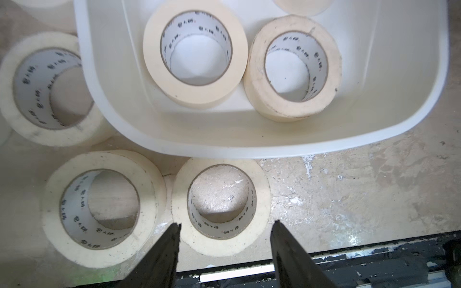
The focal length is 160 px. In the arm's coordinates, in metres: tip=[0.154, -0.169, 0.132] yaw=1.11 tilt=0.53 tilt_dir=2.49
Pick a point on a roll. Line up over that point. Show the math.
Roll: at (180, 207)
Spot straight below the gripper: (218, 185)
Gap right in the picture ≈ -0.044 m
Gap up in the picture ≈ -0.014 m
Picture right, in the arm's axes = (cos(yaw), sin(yaw)) = (cos(1.11), sin(1.11)) = (0.445, 0.896)
Picture up, in the arm's axes = (-sin(yaw), cos(yaw)) = (-0.896, 0.445)
Move = gap right × picture right + gap up × picture up = -0.044 × (0.445, 0.896) + (-0.014) × (-0.896, 0.445) = (-0.007, -0.046) m
New position = tip + move = (0.154, -0.169) + (-0.007, -0.046) = (0.147, -0.215) m
Distance to move = √((-0.007)² + (-0.046)²) = 0.047 m
Already lined up (within 0.02 m)? 0.047 ≥ 0.02, so no
